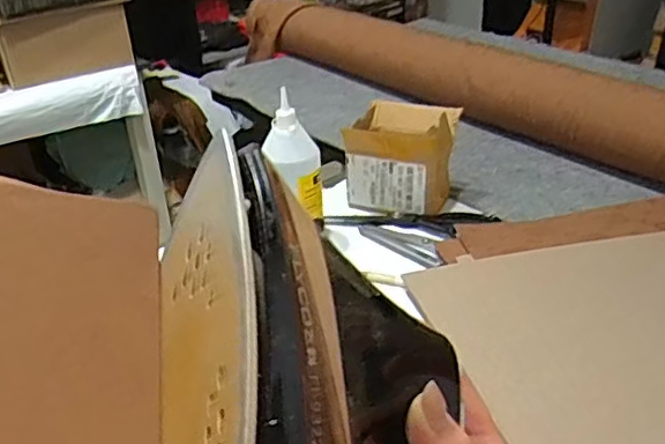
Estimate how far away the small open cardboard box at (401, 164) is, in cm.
92.9
